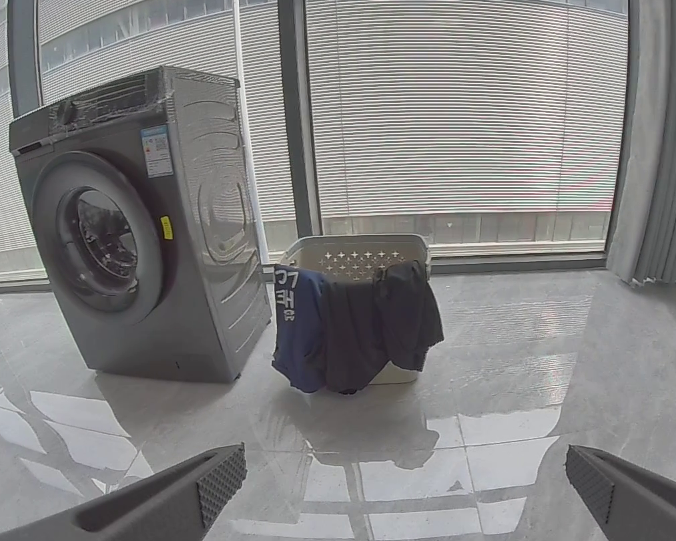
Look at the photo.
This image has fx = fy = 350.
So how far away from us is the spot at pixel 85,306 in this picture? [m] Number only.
0.96
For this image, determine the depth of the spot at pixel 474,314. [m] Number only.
1.20
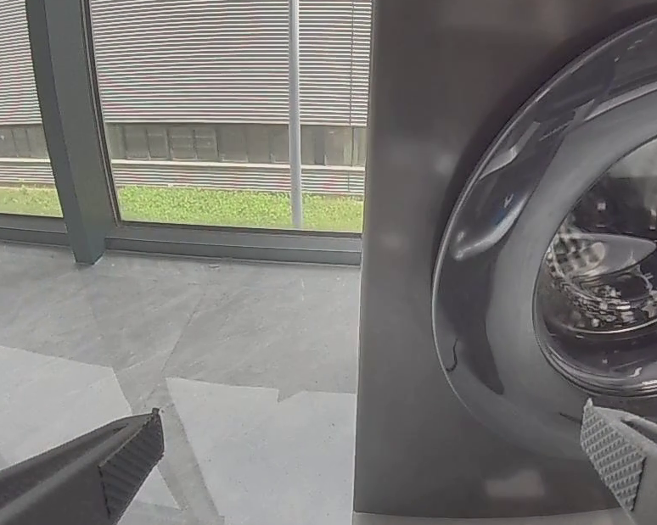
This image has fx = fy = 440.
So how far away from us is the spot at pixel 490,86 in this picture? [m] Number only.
0.28
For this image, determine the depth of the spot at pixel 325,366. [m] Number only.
0.90
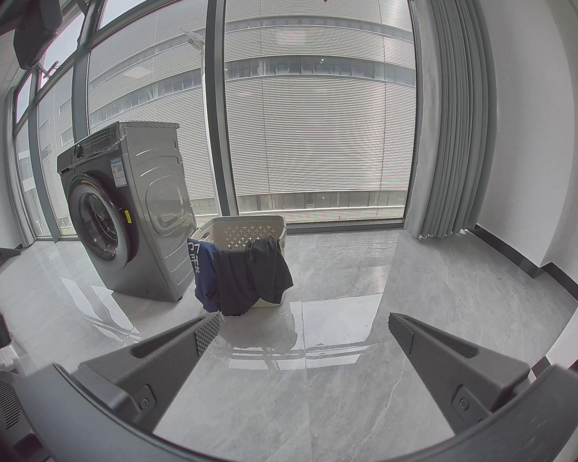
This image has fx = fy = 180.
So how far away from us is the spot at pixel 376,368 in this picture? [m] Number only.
0.50
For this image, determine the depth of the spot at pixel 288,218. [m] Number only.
1.48
